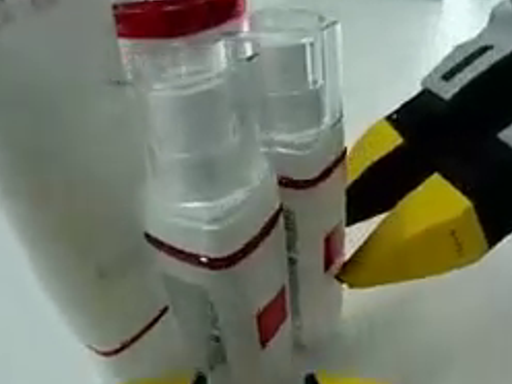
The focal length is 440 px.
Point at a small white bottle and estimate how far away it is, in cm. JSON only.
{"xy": [215, 238], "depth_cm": 9.4}
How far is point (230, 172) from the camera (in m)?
0.094
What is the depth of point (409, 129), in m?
0.151
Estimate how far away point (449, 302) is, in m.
0.170
